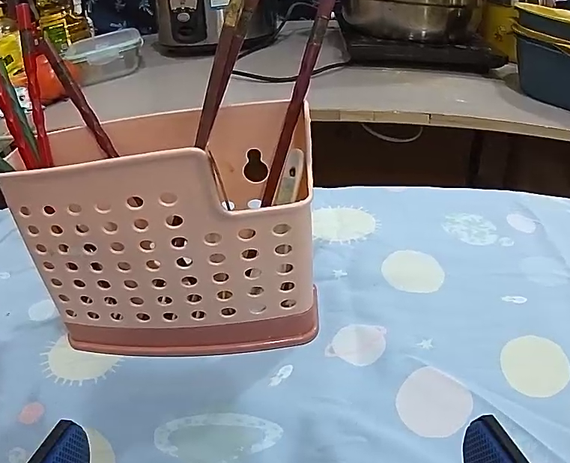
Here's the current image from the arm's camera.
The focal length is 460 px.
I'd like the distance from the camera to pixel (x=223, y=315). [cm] 29.0 centimetres
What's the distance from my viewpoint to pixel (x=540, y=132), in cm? 55.9 centimetres
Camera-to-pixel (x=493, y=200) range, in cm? 44.3 centimetres
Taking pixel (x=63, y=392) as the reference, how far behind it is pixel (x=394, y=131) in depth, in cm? 40.6 centimetres
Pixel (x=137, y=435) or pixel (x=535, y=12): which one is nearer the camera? pixel (x=137, y=435)
